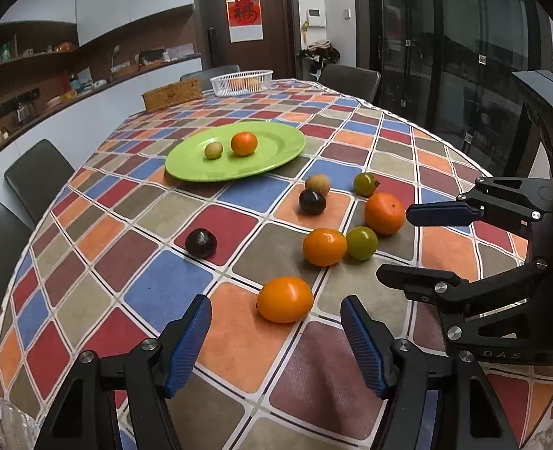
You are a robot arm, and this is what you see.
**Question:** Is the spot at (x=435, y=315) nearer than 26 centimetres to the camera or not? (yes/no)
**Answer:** yes

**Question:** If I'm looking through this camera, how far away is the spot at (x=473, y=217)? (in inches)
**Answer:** 4.7 inches

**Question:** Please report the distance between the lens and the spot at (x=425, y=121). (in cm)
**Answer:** 123.8 centimetres

